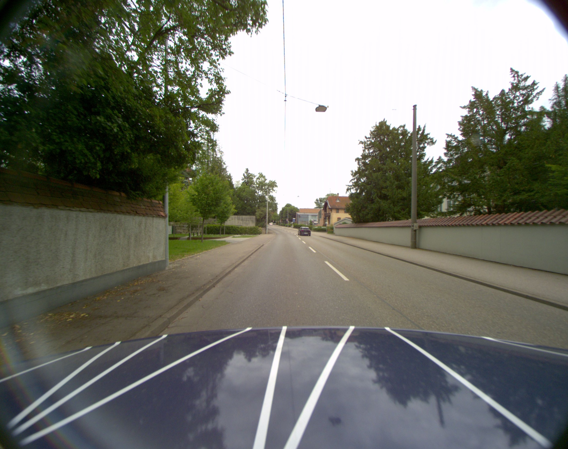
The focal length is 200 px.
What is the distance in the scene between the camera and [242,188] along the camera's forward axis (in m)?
61.5

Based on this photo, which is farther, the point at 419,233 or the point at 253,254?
the point at 419,233

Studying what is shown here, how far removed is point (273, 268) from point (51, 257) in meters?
5.90

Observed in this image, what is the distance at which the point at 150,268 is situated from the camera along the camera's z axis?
5690 millimetres

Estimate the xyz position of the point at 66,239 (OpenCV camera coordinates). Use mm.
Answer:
(-3858, 220, 3526)

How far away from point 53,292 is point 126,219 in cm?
194

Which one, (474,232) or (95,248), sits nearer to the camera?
(95,248)

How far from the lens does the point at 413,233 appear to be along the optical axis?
12.7m

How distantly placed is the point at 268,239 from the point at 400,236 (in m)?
14.8

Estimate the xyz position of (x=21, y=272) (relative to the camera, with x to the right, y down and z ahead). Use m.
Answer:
(-3.87, 0.67, 2.93)

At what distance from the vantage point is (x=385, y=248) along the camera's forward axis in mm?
14321

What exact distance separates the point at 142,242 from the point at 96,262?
4.36 feet

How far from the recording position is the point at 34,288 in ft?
10.1

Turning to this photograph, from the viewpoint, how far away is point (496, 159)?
32.3 ft

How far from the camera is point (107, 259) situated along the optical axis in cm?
437

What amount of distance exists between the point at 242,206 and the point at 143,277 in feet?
198

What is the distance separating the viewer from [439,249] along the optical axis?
10.9 meters

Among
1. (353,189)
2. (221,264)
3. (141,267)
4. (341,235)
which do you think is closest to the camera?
(141,267)

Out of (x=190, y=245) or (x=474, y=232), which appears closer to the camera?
(x=474, y=232)

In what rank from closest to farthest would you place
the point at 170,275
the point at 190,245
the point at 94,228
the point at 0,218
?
the point at 0,218
the point at 94,228
the point at 170,275
the point at 190,245

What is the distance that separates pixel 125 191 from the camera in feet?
14.9

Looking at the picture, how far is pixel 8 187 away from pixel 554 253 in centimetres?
1294

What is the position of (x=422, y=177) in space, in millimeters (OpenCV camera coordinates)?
(11836, -4222, 17150)
